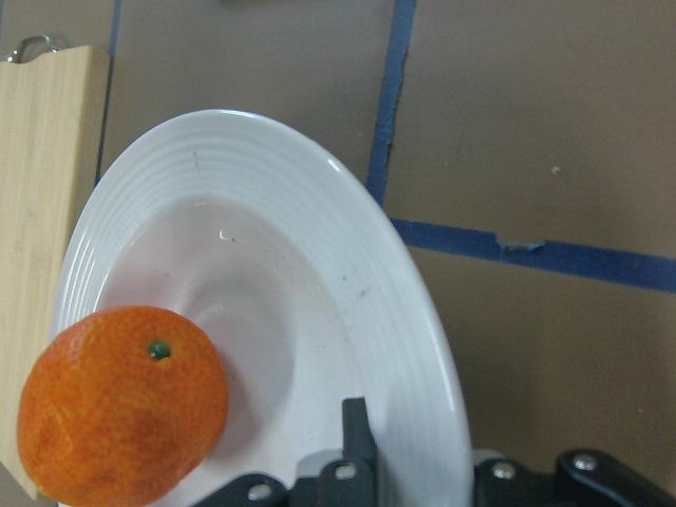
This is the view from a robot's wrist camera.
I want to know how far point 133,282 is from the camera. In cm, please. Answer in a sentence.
The range from the camera to point 133,282 is 22.4 cm.
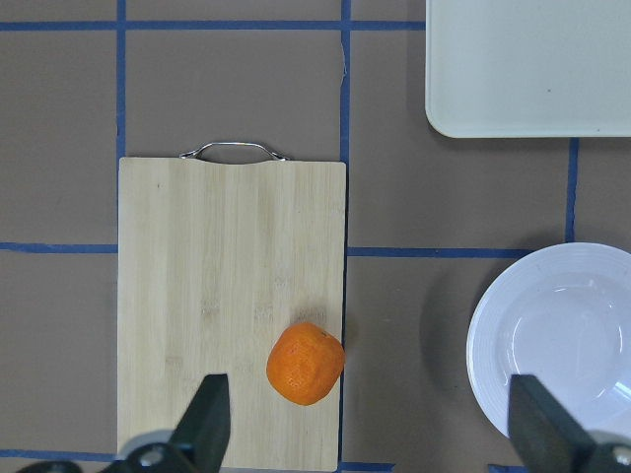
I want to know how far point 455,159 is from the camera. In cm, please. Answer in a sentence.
The range from the camera to point 455,159 is 48.3 cm.
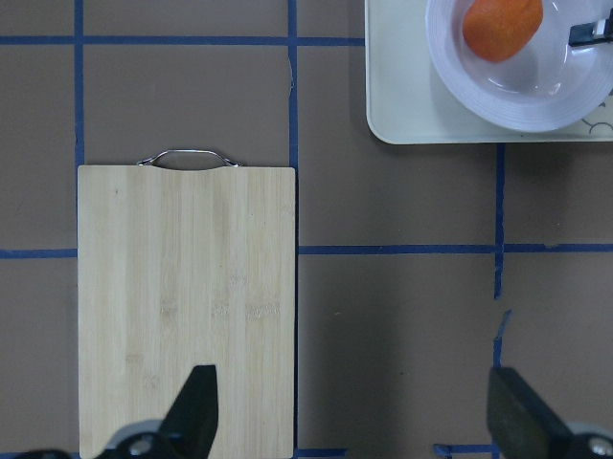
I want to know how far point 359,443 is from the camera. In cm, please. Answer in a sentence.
The range from the camera to point 359,443 is 51.9 cm.
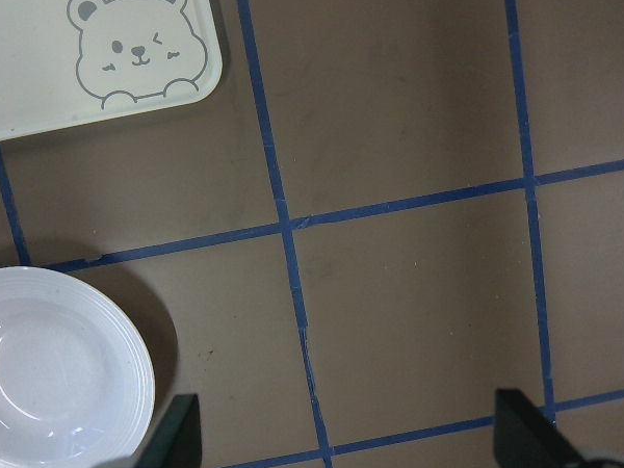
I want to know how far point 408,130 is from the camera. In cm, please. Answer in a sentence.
The range from the camera to point 408,130 is 45.0 cm.
